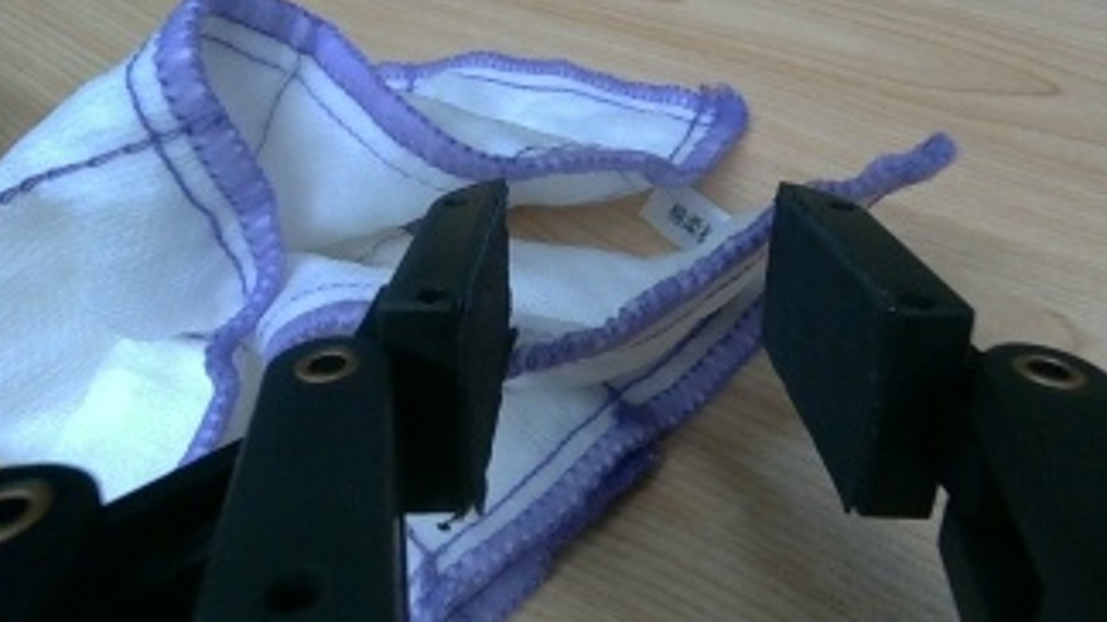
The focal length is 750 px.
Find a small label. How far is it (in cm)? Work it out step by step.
Pixel: (681, 213)
Edges: (667, 238), (699, 193)
Size in the image = √((699 - 667)² + (238 - 193)²) = 55 px
Real size ≈ 1.3 cm
Depth = focal length × real size / size in the image = 750 × 1.3 / 55 = 17.7 cm
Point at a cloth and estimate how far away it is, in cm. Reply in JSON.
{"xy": [175, 237], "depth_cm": 12.2}
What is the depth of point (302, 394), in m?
0.066
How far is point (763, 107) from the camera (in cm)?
18.7
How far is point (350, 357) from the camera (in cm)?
7.1
